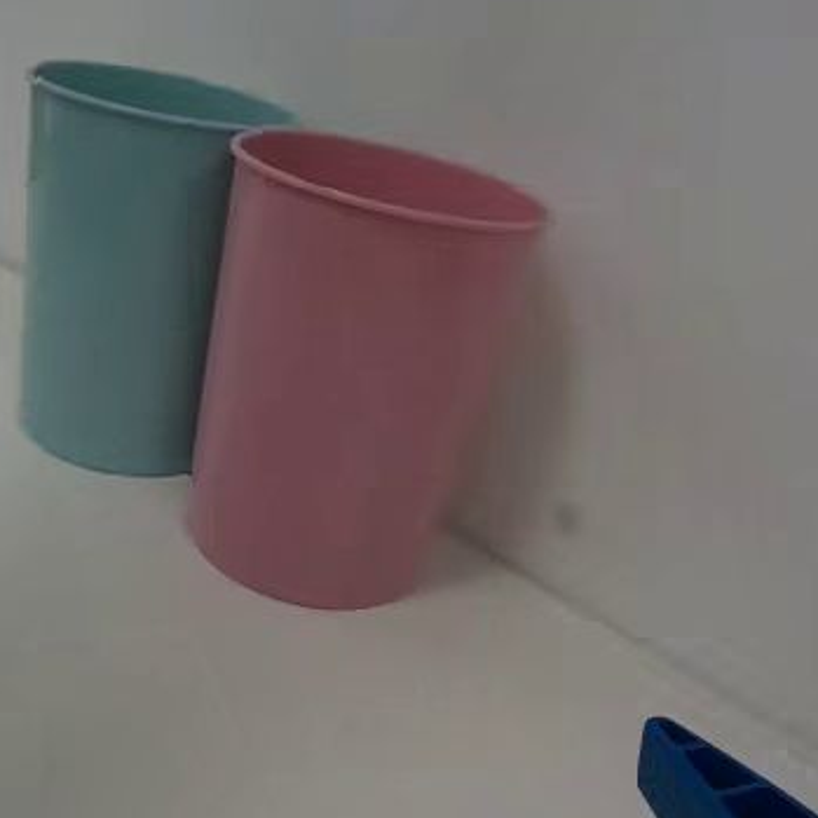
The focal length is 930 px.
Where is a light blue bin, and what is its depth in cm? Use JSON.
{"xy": [116, 266], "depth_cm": 51.7}
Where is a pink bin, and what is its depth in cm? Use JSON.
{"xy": [352, 371], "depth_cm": 44.0}
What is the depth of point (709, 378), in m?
0.479
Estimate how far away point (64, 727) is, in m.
0.400
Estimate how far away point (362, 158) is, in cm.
53.3
